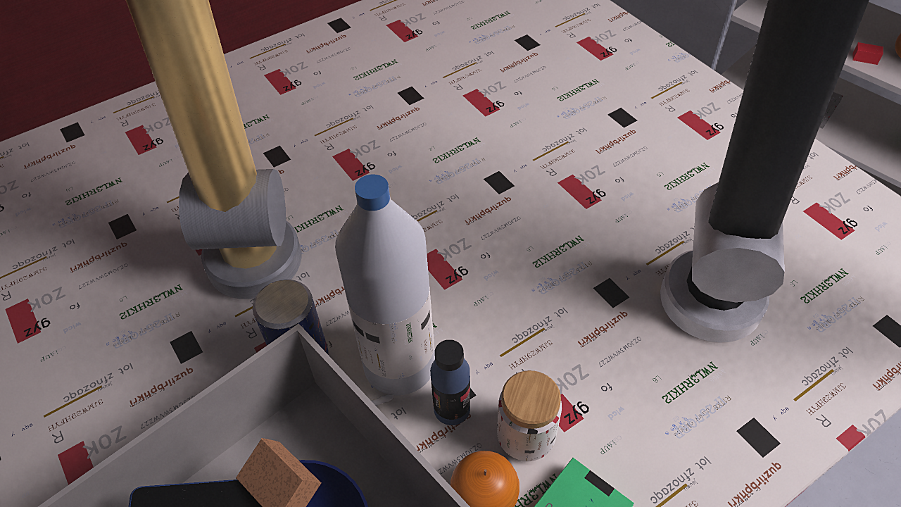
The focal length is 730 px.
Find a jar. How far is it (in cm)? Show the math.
Position in the image: (528, 415)
Edge pixels: (497, 413), (559, 417)
Size in the image = √((559 - 497)² + (417 - 413)²) = 62 px
Actual size ≈ 6.4 cm
Depth = focal length · actual size / size in the image = 730 · 6.4 / 62 = 75.4 cm
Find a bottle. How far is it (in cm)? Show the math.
Position in the image: (450, 383)
Edge pixels: (431, 382), (469, 382)
Size in the image = 469 - 431 = 38 px
Actual size ≈ 4.1 cm
Depth = focal length · actual size / size in the image = 730 · 4.1 / 38 = 78.8 cm
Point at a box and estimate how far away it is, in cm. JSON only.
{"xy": [276, 477], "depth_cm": 68.3}
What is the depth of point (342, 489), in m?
0.762
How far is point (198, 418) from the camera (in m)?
0.752
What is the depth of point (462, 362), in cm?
75.7
